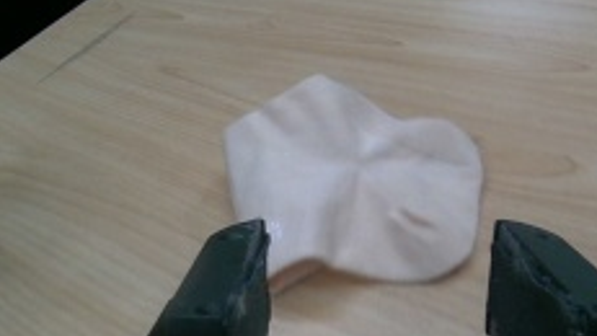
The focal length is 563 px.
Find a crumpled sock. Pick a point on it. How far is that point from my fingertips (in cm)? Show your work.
Where the fingertips would meet: at (378, 277), depth ≈ 11.2 cm
Crumpled sock: at (358, 184), depth ≈ 21.2 cm
Ahead = object depth - fingertip depth = 21.2 - 11.2 = 10.0 cm
Right of the fingertips ≈ 0.0 cm
Down from the fingertips ≈ -2.8 cm
Total distance = sqrt(ahead^2 + right^2 + down^2) = sqrt(10.0^2 + 0.0^2 + (-2.8)^2) = 10.4 cm
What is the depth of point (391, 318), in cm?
19.4
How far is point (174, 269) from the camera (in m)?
0.24
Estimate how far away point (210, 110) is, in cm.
31.0
